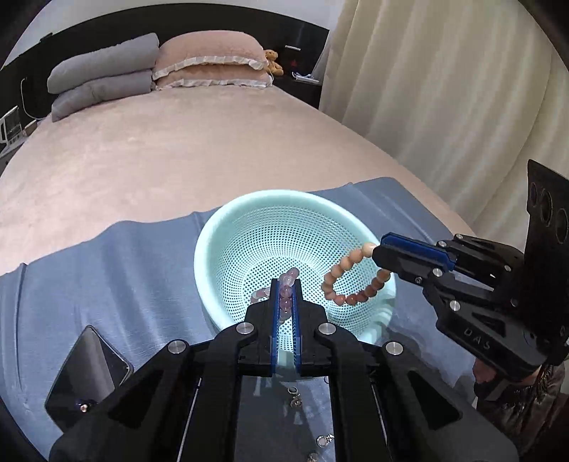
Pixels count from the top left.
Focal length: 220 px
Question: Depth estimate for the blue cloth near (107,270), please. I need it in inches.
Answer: ~8.0 inches

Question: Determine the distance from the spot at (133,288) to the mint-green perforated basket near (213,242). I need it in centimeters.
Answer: ~11.4 centimeters

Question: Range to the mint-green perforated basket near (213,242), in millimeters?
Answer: ~210 millimeters

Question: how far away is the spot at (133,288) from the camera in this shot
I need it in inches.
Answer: ~7.9 inches

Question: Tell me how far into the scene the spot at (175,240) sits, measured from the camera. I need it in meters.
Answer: ~0.265 meters

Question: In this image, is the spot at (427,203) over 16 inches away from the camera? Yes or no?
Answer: yes

